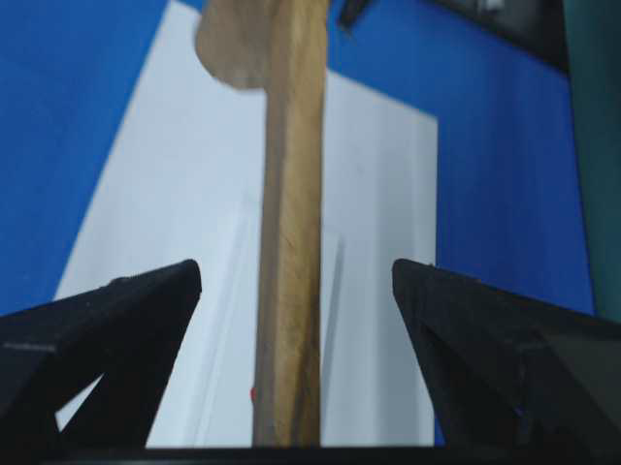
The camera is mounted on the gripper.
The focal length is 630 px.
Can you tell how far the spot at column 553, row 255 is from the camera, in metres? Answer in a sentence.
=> The estimated depth of the spot at column 553, row 255 from the camera is 0.501 m.
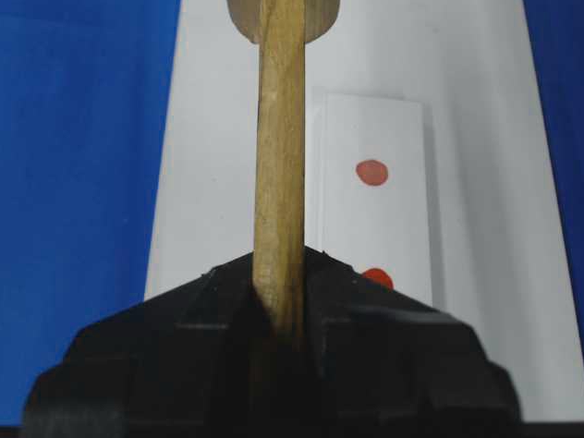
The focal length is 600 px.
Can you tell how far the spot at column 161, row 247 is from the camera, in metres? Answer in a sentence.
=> The estimated depth of the spot at column 161, row 247 from the camera is 0.327 m.
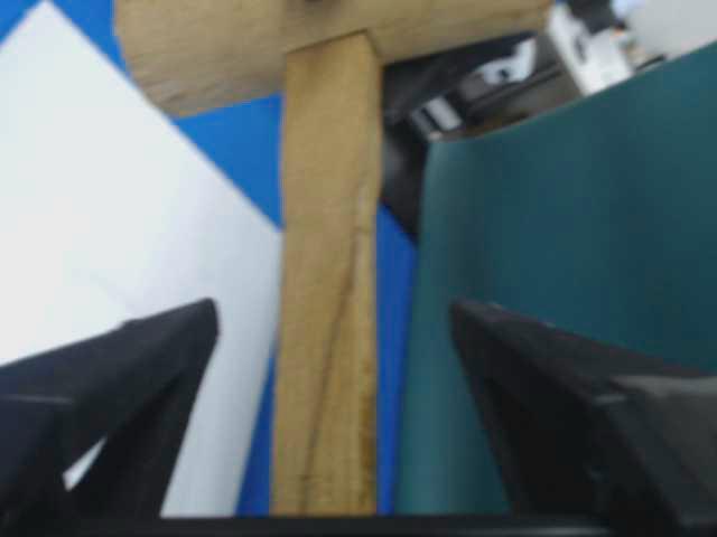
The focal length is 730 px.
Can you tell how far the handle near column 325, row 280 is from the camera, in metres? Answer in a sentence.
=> The estimated depth of the handle near column 325, row 280 from the camera is 0.128 m.
